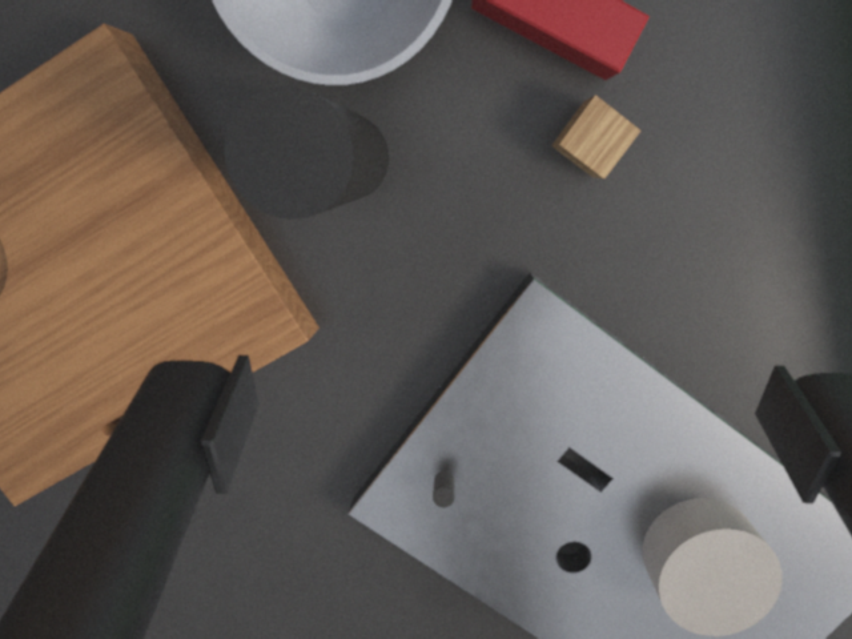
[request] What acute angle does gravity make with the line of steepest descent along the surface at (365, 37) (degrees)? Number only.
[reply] 49
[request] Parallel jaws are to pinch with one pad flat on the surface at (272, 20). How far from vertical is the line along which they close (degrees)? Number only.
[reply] 49
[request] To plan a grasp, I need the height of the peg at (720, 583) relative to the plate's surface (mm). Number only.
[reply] 23
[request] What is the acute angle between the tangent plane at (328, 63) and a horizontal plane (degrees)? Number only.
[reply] 55
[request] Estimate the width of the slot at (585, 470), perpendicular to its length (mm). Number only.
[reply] 8
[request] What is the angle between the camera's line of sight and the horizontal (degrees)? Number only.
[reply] 76
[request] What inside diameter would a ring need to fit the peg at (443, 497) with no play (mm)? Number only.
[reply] 9
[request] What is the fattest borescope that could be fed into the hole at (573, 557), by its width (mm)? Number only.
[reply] 15
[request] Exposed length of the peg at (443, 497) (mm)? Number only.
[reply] 14
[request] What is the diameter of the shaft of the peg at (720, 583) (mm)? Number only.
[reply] 47
